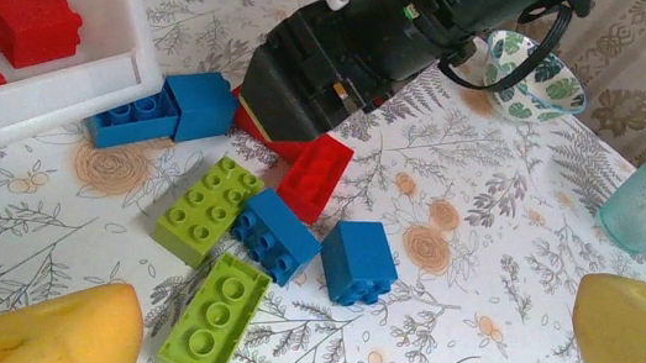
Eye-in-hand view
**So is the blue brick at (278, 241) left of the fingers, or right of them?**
left

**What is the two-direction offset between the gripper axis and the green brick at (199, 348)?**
7.5 centimetres left and 12.8 centimetres down

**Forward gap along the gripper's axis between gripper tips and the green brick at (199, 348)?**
approximately 9.4 centimetres

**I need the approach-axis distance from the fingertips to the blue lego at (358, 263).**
approximately 14.8 centimetres

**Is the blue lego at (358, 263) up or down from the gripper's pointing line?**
down

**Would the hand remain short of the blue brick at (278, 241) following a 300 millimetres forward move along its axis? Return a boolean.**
false

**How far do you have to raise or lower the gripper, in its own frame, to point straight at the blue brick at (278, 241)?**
10.2 centimetres down

